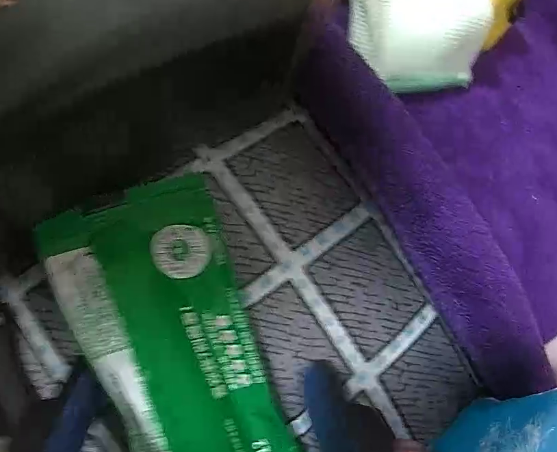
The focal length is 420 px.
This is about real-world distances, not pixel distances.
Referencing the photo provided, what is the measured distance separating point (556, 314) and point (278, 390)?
0.13 metres

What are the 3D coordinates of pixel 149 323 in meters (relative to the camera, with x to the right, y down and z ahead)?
(-0.035, 0.027, 0.109)

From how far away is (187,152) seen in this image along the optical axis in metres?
0.13

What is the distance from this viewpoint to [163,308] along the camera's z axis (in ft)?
0.37

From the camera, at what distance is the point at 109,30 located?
7.3 centimetres

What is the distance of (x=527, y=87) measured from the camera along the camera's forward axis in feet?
0.62

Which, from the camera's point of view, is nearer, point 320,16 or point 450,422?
point 320,16

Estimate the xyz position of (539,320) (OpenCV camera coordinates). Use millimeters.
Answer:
(110, 35, 147)

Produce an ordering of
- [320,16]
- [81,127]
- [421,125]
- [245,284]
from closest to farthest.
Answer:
[81,127], [320,16], [245,284], [421,125]

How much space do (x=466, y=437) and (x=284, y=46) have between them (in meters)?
0.13

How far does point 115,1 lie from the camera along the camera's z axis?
0.08 m

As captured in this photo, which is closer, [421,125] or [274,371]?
[274,371]

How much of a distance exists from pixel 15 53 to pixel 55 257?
58mm

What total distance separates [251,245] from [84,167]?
0.06m

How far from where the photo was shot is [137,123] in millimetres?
94

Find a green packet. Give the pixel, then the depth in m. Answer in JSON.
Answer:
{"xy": [195, 375], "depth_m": 0.110}

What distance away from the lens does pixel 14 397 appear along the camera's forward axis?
0.10 meters

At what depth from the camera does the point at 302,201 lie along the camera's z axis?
138 millimetres
